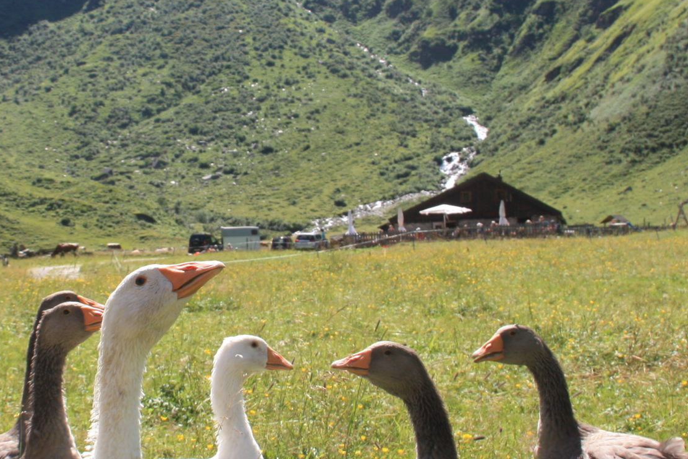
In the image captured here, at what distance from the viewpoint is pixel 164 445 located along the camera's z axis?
7018 millimetres

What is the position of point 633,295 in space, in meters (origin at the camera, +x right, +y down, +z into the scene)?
(5.51, 1.27, 16.96)

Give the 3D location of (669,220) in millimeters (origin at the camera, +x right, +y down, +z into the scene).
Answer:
(25978, -865, 71363)

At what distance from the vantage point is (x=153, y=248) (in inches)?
2213

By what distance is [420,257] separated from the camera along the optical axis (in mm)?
27079

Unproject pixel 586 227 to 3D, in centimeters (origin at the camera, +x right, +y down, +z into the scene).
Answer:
(1310, -15, 4764)

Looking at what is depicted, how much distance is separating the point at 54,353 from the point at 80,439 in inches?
78.2

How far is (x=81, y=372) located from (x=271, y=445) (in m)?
4.45

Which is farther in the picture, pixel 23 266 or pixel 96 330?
pixel 23 266

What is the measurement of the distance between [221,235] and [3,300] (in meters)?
52.4

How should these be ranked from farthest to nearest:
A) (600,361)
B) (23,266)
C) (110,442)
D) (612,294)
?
1. (23,266)
2. (612,294)
3. (600,361)
4. (110,442)

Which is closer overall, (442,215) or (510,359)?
(510,359)

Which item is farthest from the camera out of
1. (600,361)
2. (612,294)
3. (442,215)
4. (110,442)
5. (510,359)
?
(442,215)

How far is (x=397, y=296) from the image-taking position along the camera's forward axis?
57.4ft

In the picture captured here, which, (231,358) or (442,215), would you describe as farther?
(442,215)

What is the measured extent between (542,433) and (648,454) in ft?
2.15

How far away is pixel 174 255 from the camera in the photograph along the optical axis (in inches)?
1482

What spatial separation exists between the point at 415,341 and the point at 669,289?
311 inches

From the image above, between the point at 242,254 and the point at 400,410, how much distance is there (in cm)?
3208

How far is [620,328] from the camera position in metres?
12.9

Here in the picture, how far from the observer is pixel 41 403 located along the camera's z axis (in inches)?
207

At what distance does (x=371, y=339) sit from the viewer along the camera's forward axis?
482 inches

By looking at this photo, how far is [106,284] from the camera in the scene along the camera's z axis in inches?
786
